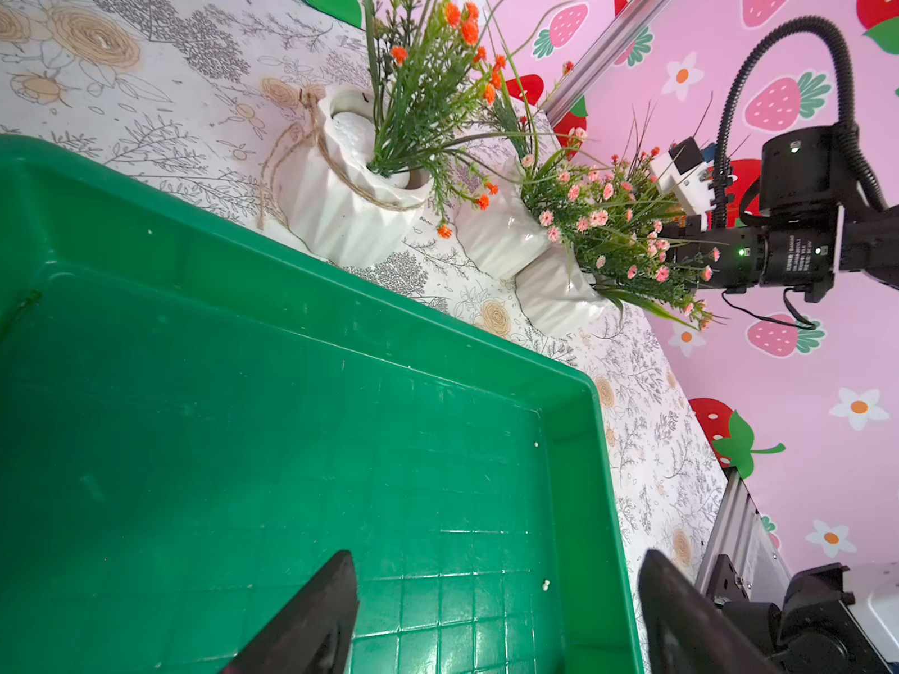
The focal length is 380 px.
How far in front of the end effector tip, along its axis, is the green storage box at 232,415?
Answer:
10.5 cm.
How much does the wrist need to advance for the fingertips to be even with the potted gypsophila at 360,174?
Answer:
18.9 cm.
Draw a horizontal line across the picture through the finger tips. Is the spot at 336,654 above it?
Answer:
No.
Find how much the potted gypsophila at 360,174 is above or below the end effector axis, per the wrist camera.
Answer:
7.4 cm up.
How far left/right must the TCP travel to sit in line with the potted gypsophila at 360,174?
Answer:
8.7 cm to the left.
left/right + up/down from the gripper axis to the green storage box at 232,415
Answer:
14.6 cm to the left, then 3.4 cm down.
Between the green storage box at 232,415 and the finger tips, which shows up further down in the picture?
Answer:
The finger tips.
